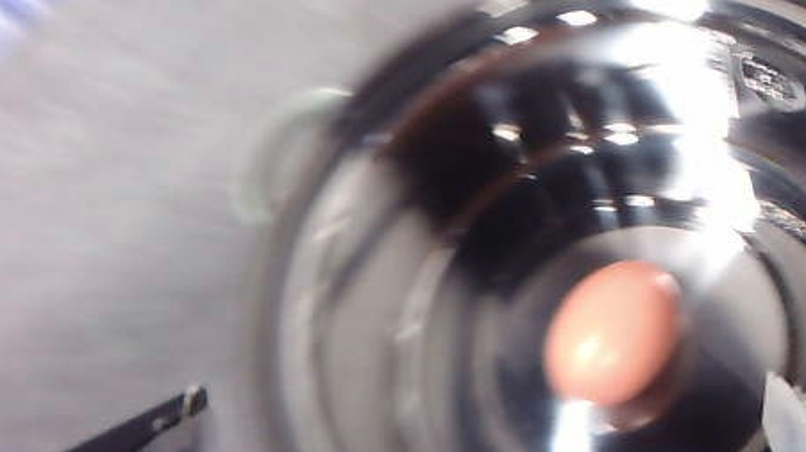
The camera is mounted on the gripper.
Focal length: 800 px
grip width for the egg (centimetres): 4.2
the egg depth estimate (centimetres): 28.6
